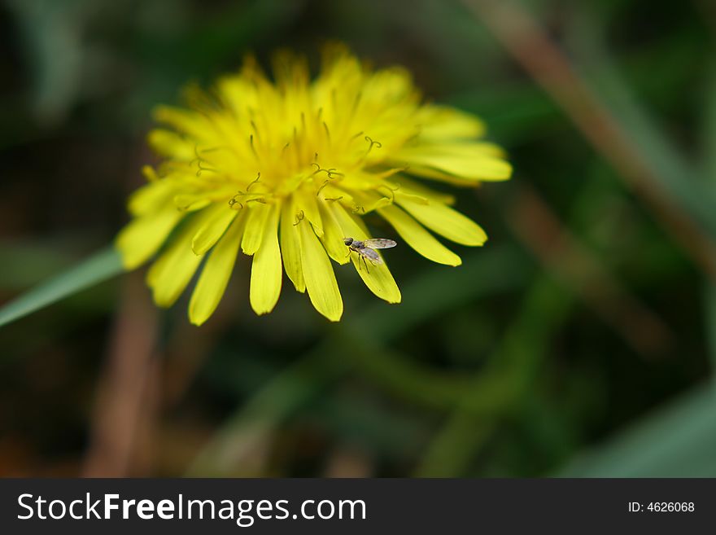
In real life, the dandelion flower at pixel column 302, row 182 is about 3.7 cm long.
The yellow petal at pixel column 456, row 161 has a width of 0.3 cm.
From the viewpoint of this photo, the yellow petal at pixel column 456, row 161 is 10.2 cm away.
